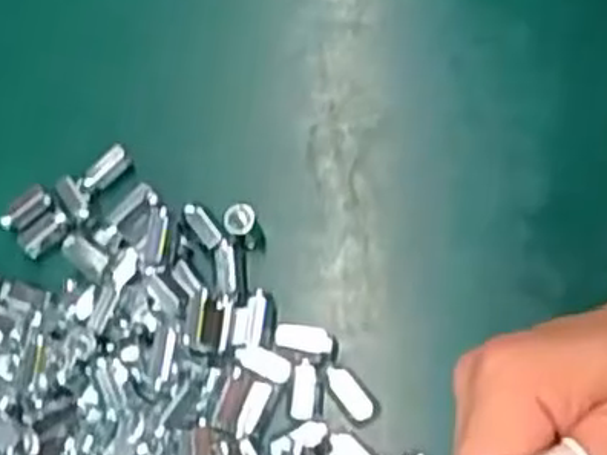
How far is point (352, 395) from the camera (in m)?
0.344
